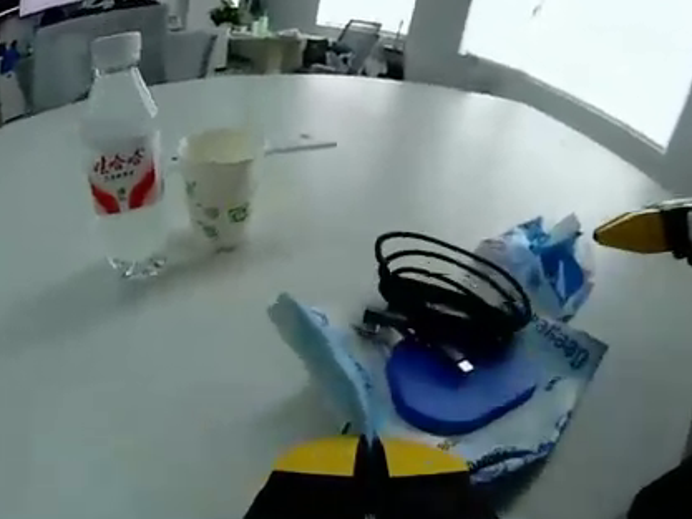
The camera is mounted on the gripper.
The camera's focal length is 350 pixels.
(1) Is point (128, 420) more remote from the camera than point (171, 40)?
A. Yes
B. No
Solution: B.
(2) Check: point (336, 340) nearer than 8cm to camera?
A. No
B. Yes
Solution: A.
(3) How far into the scene is point (485, 181), counting from the camera?
A. 68.2cm
B. 166.4cm
C. 106.5cm
D. 43.6cm
Solution: D.
(4) What depth does the camera see point (145, 43) at?
A. 150.8cm
B. 81.2cm
Solution: B.
(5) How far away does point (601, 232) sit from the point where this was shot?
A. 28.0cm
B. 17.7cm
C. 70.2cm
D. 44.4cm
Solution: B.
